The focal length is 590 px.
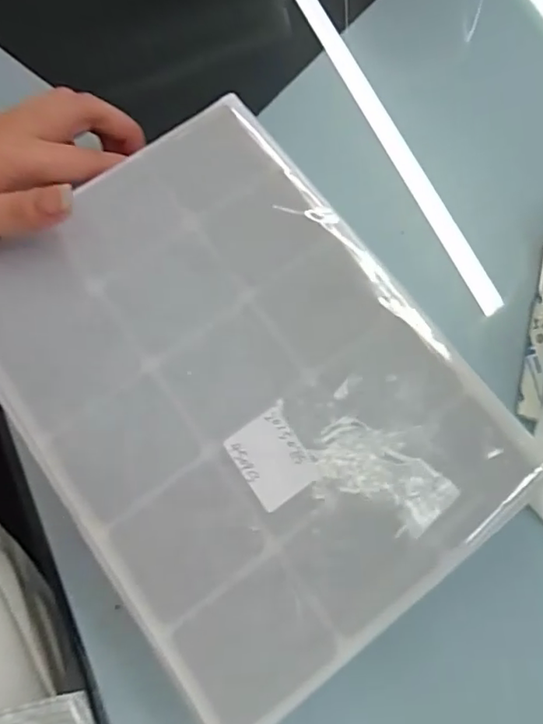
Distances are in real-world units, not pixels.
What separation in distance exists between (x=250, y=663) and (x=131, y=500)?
8.9 centimetres

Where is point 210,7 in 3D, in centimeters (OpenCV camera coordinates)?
(-5.4, -32.3, 53.1)

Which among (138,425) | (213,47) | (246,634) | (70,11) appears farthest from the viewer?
(213,47)

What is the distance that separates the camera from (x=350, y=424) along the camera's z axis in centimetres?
28.4

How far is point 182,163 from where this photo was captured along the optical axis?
331 millimetres

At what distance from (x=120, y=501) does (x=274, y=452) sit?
7.4 centimetres

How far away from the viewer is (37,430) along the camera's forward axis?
0.998ft

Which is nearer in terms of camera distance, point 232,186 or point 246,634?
point 246,634

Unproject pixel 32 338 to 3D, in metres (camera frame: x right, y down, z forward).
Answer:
(-0.119, -0.013, 0.320)

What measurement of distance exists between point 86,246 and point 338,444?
168mm

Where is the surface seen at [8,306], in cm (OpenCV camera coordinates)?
(-13.3, -3.0, 32.5)

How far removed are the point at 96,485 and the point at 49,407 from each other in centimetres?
4.7

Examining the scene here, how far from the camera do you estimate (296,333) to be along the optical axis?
298mm

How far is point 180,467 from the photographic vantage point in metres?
0.290

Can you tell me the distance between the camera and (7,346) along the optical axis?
32.0 cm

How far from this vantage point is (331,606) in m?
0.267

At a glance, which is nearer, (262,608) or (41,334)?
(262,608)

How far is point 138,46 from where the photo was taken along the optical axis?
1.781 ft

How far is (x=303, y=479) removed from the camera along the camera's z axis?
280 millimetres

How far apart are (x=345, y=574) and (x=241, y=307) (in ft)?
0.450

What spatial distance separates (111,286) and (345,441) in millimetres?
145

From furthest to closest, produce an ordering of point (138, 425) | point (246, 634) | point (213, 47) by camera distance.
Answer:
point (213, 47), point (138, 425), point (246, 634)

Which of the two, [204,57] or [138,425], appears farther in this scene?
[204,57]
